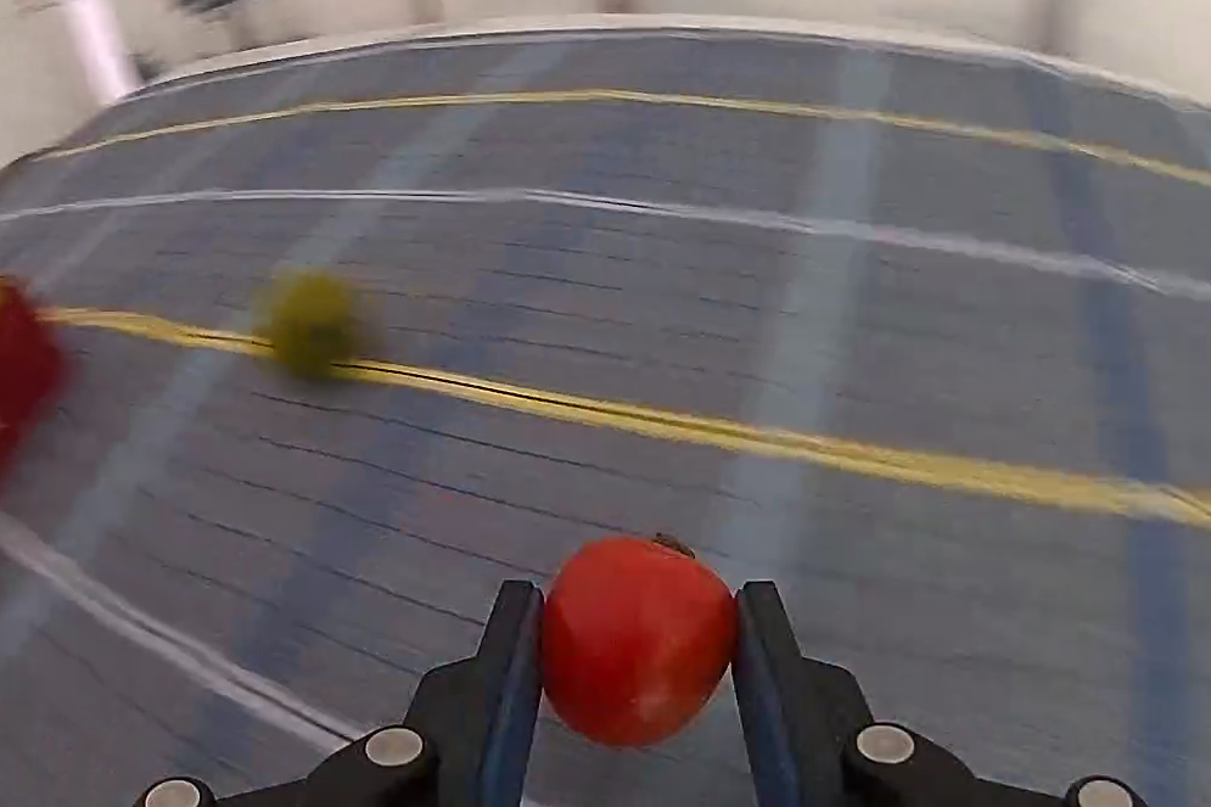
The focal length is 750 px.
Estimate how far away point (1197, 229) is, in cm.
25.9
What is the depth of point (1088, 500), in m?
0.175
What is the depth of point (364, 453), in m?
0.215
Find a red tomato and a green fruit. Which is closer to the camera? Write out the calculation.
Red tomato: at (638, 626), depth: about 10.3 cm
Green fruit: at (313, 329), depth: about 22.3 cm
Compare the depths: 10.3 < 22.3
Closer: red tomato
